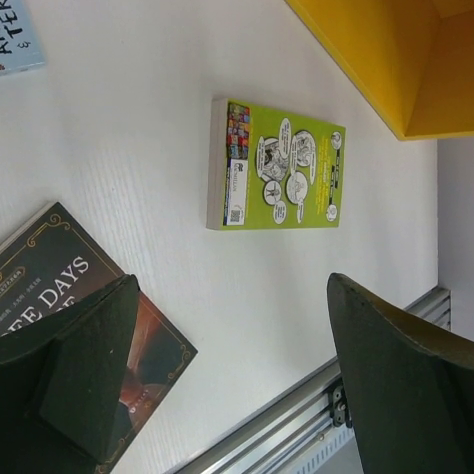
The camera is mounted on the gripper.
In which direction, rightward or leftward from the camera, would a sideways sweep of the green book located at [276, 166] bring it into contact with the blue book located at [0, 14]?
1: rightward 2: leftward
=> 2: leftward
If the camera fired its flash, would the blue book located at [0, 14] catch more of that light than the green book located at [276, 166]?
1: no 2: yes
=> 2: yes
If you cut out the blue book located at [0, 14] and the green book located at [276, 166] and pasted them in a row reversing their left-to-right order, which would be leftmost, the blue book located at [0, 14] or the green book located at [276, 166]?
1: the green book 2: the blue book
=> 1: the green book
